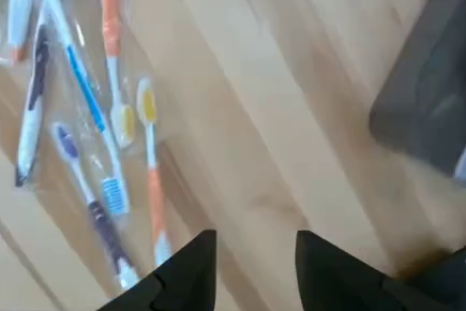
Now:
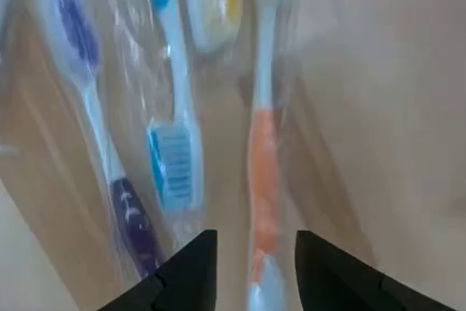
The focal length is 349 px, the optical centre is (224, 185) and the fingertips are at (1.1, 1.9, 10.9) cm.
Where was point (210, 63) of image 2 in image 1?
[126, 151]
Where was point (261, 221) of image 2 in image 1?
[156, 216]
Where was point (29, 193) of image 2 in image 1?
[54, 210]
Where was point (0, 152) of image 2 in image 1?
[40, 193]
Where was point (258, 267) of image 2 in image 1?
[157, 236]
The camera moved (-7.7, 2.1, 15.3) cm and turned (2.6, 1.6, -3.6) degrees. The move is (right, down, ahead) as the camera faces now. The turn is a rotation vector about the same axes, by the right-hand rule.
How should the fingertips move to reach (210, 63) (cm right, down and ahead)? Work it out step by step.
Match in image 1: (126, 151)
Lens distortion: small
Corrected for the turn = (126, 151) rotated by (-2.6, -1.6, 3.6) degrees = (118, 160)
Parallax in y = 160 − 63 = 97 px
Pixels from centre = 160 − 185 = -25 px
Depth = (focal length × move down − pixels from centre × move ahead) ÷ parallax = (349 × 2.1 − (-25) × 15.3) ÷ 97 = (732.9 − (-382.5)) ÷ 97 = 1115.4 ÷ 97 = 11.5 cm
Right of the camera = (x − centre x) × depth ÷ focal length = (210 − 224) × 11.5 ÷ 349 = -0.5 cm
Down from the camera = (y − centre y) × depth ÷ focal length = (63 − 185) × 11.5 ÷ 349 = -4.0 cm
Offset = (right, down, depth) − fingertips = (-0.5, -4.0, 11.5) − (1.1, 1.9, 10.9) = (-1.6, -5.9, 0.6) cm
Between the fingers? no
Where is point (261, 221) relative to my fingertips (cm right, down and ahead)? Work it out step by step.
Match in image 1: (156, 216)
Lens distortion: small
Corrected for the turn = (156, 216) rotated by (-2.6, -1.6, 3.6) degrees = (143, 228)
Parallax in x = 143 − 261 = -118 px
Pixels from centre = 143 − 224 = -81 px
Depth = (focal length × move right − pixels from centre × move ahead) ÷ parallax = (349 × (-7.7) − (-81) × 15.3) ÷ (-118) = (-2687.3 − (-1239.3)) ÷ (-118) = -1448 ÷ (-118) = 12.3 cm
Right of the camera = (x − centre x) × depth ÷ focal length = (261 − 224) × 12.3 ÷ 349 = 1.3 cm
Down from the camera = (y − centre y) × depth ÷ focal length = (221 − 185) × 12.3 ÷ 349 = 1.3 cm
Offset = (right, down, depth) − fingertips = (1.3, 1.3, 12.3) − (1.1, 1.9, 10.9) = (0.2, -0.6, 1.4) cm
Between the fingers? maybe
